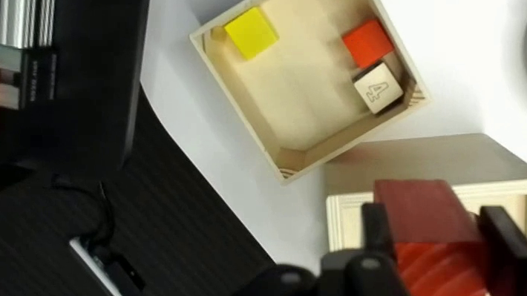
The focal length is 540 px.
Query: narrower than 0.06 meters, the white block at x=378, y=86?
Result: Yep
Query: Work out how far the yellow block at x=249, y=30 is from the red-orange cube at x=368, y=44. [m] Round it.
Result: 0.09 meters
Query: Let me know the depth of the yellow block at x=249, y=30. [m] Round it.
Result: 0.42 meters
